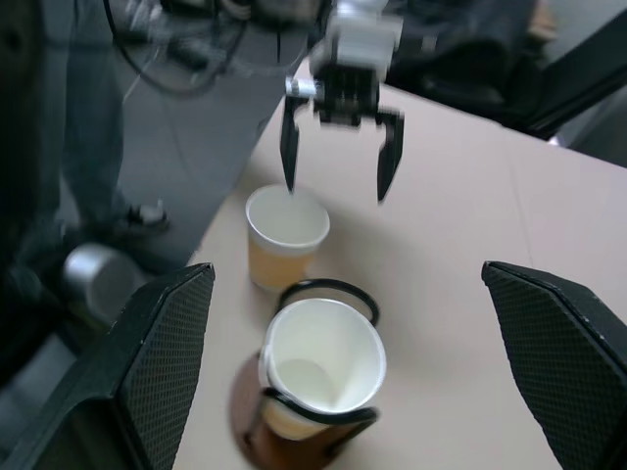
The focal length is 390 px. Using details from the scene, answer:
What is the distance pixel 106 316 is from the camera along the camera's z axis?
0.444m

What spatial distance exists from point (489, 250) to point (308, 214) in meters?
0.265

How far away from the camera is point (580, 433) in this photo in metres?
0.067

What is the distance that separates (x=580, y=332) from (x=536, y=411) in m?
0.024

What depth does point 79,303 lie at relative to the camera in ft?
1.405

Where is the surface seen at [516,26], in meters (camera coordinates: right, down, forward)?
(0.509, -0.511, 0.935)

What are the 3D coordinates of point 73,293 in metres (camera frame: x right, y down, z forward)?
(-0.263, 0.065, 0.427)

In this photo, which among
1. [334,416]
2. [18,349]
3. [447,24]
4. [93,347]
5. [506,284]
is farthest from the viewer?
[447,24]

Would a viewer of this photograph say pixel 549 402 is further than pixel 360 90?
No

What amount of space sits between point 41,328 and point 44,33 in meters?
0.283

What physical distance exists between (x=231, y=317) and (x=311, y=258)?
0.296 ft

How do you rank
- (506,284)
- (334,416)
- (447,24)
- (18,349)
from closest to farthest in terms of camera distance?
1. (506,284)
2. (334,416)
3. (18,349)
4. (447,24)

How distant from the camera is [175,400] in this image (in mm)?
75

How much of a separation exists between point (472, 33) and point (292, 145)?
82.2 centimetres

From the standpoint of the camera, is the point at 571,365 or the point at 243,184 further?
the point at 243,184

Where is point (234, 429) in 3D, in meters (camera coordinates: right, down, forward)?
(-0.057, 0.148, 0.292)

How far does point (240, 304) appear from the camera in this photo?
1.184 feet

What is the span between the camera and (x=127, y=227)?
48.73 inches

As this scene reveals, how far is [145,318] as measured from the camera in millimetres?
69

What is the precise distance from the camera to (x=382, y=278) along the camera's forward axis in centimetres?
41.5

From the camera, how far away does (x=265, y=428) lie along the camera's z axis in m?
0.291

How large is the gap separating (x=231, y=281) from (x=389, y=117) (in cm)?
20.8

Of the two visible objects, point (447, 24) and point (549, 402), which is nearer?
point (549, 402)
